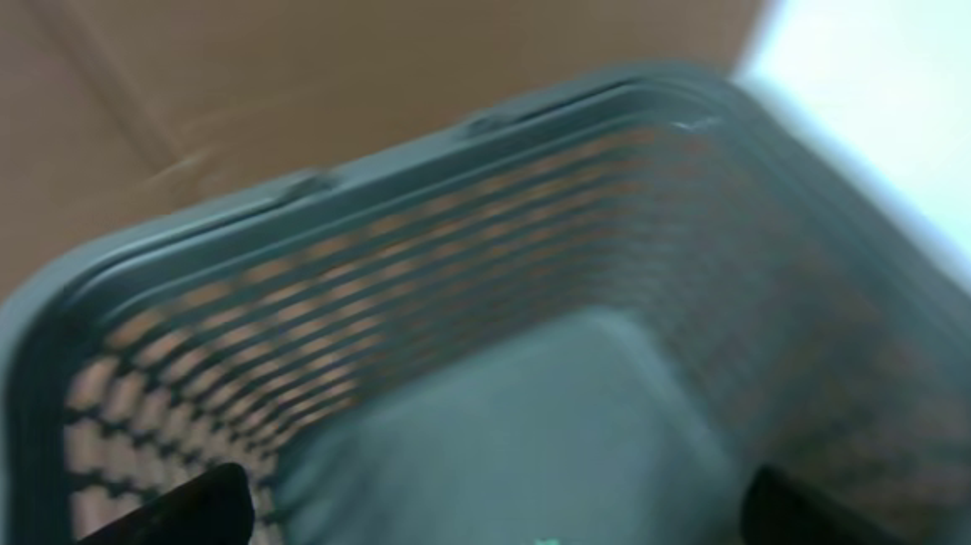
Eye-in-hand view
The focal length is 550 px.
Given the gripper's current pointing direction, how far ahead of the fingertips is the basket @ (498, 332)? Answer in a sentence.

Looking down the gripper's axis, the fingertips are behind the basket @ (498, 332) by 36.1cm.

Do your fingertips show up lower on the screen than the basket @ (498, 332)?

Yes.

